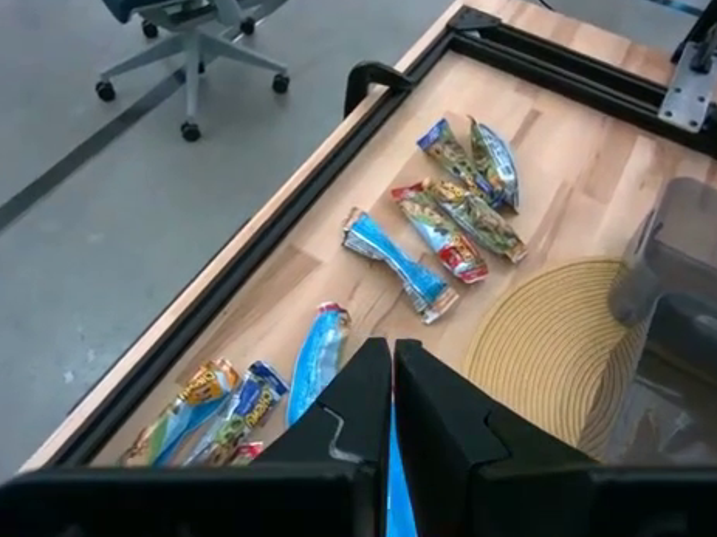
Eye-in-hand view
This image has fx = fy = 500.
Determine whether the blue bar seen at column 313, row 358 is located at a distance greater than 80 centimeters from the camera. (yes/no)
No.
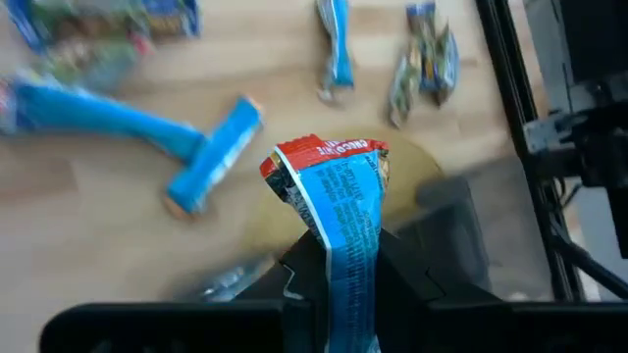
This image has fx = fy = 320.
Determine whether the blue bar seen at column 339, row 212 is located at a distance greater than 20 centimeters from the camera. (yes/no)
No.
